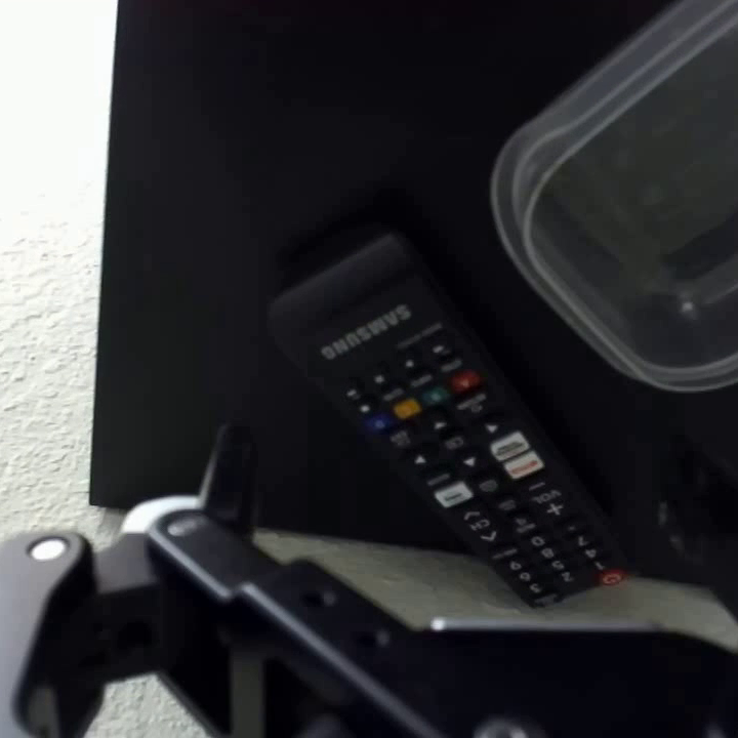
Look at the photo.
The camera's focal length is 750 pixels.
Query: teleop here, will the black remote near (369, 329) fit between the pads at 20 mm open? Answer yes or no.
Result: No.
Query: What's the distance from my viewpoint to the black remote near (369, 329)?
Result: Somewhere near 7.5 in.
